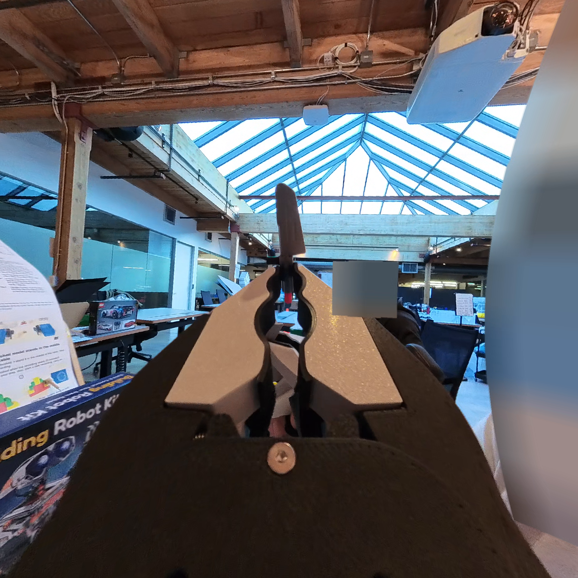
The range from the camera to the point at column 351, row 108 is 2.31 meters.
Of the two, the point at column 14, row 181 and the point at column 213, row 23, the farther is the point at column 14, row 181.
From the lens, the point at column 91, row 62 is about 2.59 meters away.
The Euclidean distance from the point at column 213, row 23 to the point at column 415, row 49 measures 1.79 meters.
